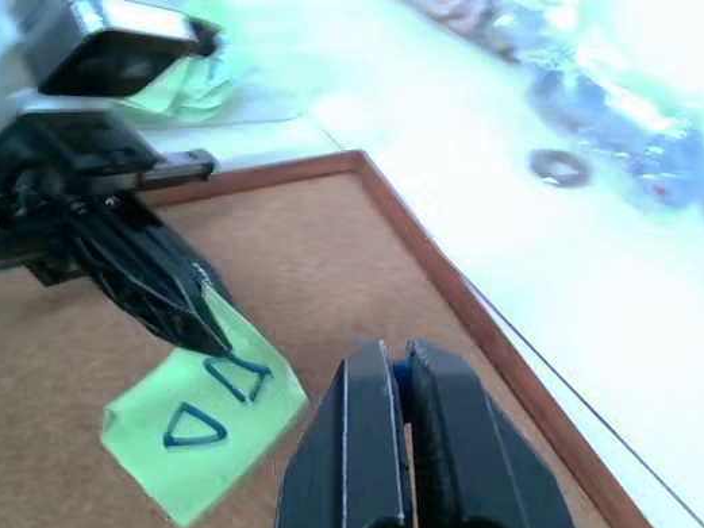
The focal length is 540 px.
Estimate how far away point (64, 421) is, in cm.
21.8
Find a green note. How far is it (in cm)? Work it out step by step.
Position in the image: (189, 466)
Opposite edges: (139, 482), (264, 340)
Size in the image = √((264 - 139)² + (482 - 340)²) = 189 px
Actual size ≈ 6.2 cm
Distance = focal length × actual size / size in the image = 540 × 6.2 / 189 = 17.7 cm
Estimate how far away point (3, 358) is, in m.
0.229
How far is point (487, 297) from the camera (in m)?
0.311
